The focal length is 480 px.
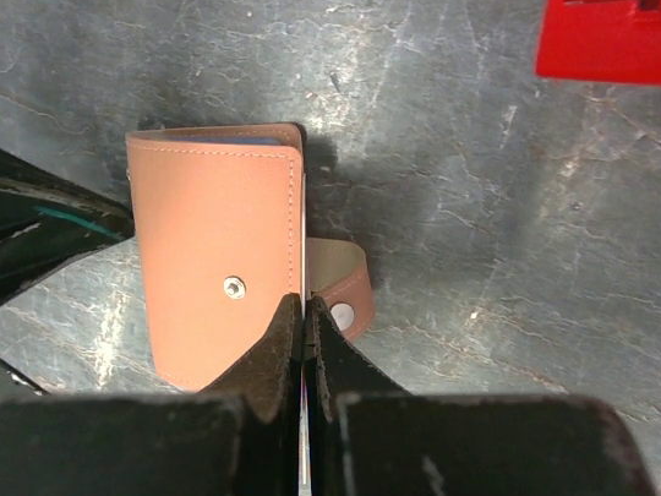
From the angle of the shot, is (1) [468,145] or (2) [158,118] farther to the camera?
(2) [158,118]

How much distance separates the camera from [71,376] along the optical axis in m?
0.261

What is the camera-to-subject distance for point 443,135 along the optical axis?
155 millimetres

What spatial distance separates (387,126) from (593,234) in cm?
7.2

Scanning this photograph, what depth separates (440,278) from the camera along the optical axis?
17.1 centimetres

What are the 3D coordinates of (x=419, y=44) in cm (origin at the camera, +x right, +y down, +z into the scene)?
(2.7, -6.3, 14.9)

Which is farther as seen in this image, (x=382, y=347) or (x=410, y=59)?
(x=382, y=347)

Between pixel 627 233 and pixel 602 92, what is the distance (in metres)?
0.043

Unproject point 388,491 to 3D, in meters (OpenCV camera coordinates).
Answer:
(0.004, 0.015, 0.030)

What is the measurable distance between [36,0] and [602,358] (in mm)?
253

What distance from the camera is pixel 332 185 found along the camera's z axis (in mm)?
173

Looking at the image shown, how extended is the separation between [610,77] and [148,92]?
15.8 cm

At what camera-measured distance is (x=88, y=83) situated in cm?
19.4

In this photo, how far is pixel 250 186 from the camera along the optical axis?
6.35 inches

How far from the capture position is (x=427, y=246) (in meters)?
0.169

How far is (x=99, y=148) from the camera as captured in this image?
203 mm

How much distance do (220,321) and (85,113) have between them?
0.107 meters

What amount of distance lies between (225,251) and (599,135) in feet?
0.409

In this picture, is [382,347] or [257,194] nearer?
[257,194]

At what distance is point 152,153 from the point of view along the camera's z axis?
170 millimetres

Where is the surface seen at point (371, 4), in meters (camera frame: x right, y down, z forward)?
(0.013, -0.076, 0.150)
